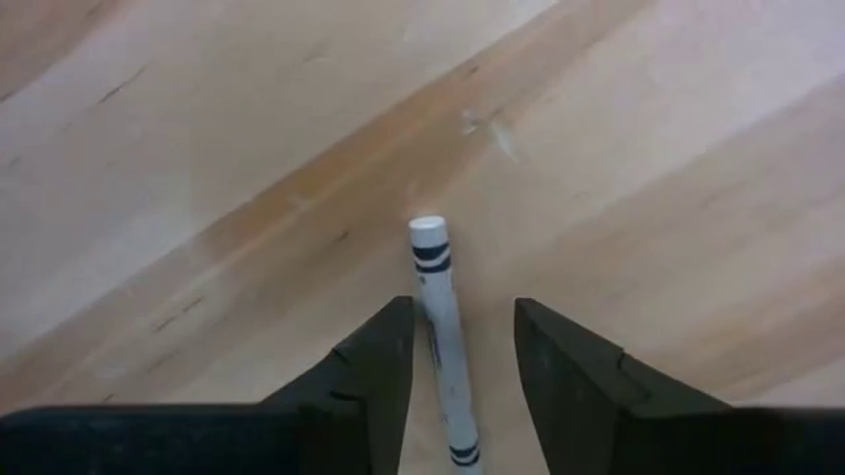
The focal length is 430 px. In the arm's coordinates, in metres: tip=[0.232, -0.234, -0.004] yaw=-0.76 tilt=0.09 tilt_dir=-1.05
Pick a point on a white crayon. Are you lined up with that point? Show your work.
White crayon: pixel (429, 235)
Where the gripper would land: (465, 315)
Error right in the image ≈ -0.010 m
Error up in the image ≈ 0.024 m
Image right, in the arm's axes = (cos(yaw), sin(yaw)) = (cos(-0.76), sin(-0.76)) = (0.725, -0.689)
Image up, in the arm's axes = (-sin(yaw), cos(yaw)) = (0.689, 0.725)
Move = error right × image right + error up × image up = -0.010 × (0.725, -0.689) + 0.024 × (0.689, 0.725) = (0.009, 0.024) m
New position = tip + move = (0.232, -0.234) + (0.009, 0.024) = (0.241, -0.210) m
Distance to move = √(0.009² + 0.024²) = 0.026 m
Lined up (within 0.02 m)? 0.026 ≥ 0.02, so no
